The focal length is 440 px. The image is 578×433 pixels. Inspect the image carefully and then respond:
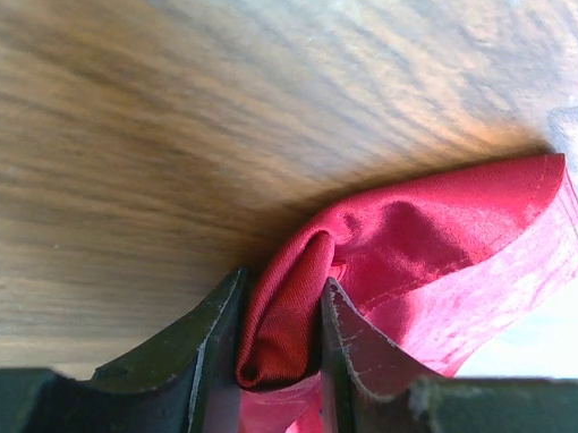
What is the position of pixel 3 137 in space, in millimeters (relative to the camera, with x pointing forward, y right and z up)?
(88, -56, 15)

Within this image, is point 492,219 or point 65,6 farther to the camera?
point 492,219

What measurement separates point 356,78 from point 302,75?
0.015 metres

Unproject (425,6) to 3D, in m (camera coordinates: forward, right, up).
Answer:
(0.102, 0.032, 0.050)

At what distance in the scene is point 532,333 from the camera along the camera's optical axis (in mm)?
372

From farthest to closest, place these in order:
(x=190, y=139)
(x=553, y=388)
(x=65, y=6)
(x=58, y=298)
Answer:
1. (x=58, y=298)
2. (x=190, y=139)
3. (x=65, y=6)
4. (x=553, y=388)

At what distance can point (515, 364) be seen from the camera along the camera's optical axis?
432mm

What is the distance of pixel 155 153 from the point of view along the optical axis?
10.3cm

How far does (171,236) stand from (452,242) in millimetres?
97

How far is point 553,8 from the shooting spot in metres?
0.118

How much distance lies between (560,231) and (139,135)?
178 millimetres

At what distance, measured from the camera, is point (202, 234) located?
0.422 feet

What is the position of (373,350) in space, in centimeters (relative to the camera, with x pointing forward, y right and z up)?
(8.5, 1.6, -2.6)

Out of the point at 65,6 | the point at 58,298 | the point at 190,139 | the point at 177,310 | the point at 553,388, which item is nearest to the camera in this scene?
the point at 553,388

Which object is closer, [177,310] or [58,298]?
[58,298]

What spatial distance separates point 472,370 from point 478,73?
0.321m

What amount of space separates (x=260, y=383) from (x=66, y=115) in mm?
87

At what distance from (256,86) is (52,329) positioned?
0.310ft

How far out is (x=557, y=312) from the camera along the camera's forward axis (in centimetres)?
35.5

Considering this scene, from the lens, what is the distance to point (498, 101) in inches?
5.38

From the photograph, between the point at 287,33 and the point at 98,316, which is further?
the point at 98,316

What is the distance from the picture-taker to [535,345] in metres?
0.412

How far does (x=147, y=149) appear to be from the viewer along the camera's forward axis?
10.2cm
